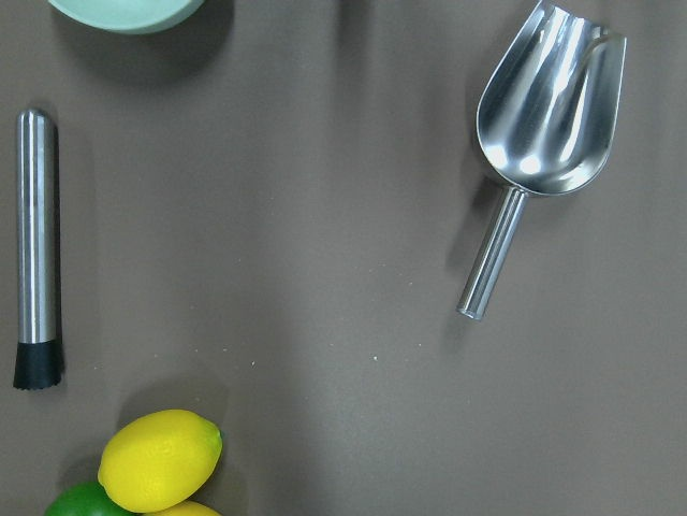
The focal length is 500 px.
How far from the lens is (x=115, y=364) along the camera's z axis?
1.293 feet

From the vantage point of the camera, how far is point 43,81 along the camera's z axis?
1.222 feet

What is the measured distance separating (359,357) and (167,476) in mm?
161

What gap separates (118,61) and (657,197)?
426 millimetres

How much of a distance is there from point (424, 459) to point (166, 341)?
22.9 cm

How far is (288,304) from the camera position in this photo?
0.392 m

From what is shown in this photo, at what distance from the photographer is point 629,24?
0.374 meters

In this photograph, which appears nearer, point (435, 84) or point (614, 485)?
point (435, 84)

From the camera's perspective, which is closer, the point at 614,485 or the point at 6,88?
the point at 6,88

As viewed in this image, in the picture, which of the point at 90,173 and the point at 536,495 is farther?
the point at 536,495

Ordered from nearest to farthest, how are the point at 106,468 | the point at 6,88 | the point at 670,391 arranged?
1. the point at 106,468
2. the point at 6,88
3. the point at 670,391

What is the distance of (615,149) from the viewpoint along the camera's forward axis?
383 millimetres

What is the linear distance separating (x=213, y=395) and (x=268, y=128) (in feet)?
0.705

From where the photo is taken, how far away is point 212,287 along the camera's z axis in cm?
38.9

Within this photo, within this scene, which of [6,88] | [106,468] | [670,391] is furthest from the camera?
[670,391]

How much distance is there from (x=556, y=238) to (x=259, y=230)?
23.3cm

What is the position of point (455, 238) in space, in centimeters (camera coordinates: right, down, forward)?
(8.7, -1.4, 38.8)

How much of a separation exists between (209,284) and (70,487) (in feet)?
0.671

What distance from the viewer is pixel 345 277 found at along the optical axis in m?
0.390

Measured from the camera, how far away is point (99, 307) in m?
0.390

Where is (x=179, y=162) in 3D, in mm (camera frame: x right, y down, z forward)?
(-126, -72, 380)

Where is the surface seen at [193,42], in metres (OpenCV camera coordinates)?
(-0.113, -0.160, 0.371)

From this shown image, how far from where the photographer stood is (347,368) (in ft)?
1.304
